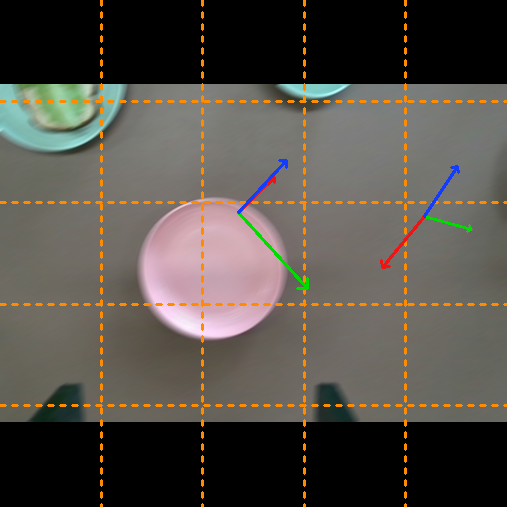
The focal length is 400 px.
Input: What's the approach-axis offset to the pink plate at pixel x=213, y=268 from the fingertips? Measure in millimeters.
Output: About 405 mm
